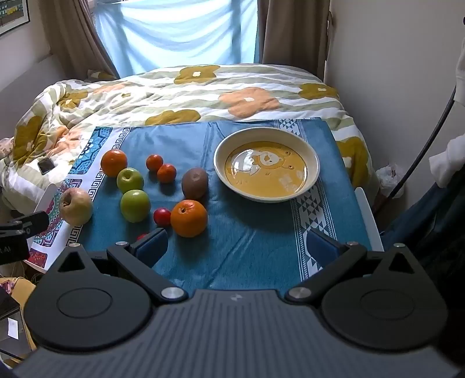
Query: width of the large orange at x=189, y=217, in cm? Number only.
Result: 5.7
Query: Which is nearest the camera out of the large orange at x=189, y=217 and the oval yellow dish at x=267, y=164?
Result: large orange
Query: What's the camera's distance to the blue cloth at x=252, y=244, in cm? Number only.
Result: 32.5
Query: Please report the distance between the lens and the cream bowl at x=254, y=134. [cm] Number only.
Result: 47.5
